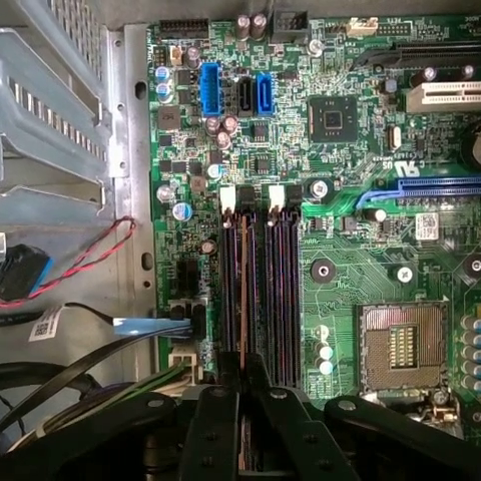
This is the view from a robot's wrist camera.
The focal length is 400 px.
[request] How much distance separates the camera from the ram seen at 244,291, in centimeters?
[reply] 17.5cm.
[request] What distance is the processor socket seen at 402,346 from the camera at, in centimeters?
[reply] 19.2cm.
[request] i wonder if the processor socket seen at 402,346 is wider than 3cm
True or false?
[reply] True.
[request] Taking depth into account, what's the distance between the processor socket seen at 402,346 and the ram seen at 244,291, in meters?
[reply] 0.086m.
